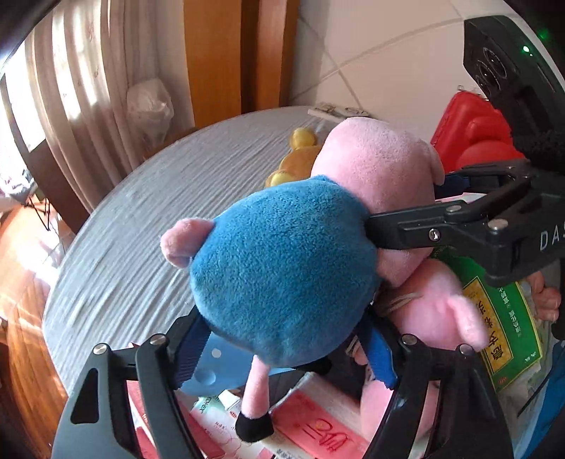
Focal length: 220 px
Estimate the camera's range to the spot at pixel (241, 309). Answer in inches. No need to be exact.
3 inches.
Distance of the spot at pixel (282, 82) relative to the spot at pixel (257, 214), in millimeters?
649 millimeters.
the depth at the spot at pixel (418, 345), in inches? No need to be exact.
3 inches.
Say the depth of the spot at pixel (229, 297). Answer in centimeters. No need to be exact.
8 centimeters.
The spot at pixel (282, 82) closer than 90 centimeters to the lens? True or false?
True.
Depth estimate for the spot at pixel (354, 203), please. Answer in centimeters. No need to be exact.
10 centimeters.
